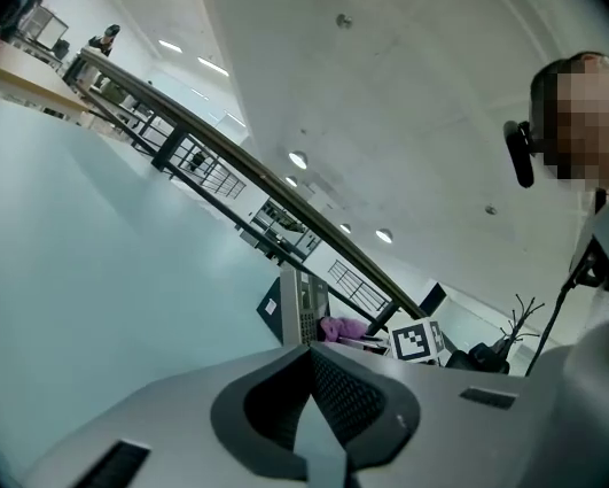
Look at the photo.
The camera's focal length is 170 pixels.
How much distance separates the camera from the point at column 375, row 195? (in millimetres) That's 4507 millimetres.
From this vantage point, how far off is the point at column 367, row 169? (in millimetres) Estimated at 3987 millimetres.
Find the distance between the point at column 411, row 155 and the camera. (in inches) 111.8 inches, roughly.
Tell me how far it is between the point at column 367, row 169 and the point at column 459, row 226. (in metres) The distance is about 2.525 metres.
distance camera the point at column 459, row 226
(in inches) It's about 119.1 inches away.
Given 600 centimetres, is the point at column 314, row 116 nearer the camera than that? Yep.
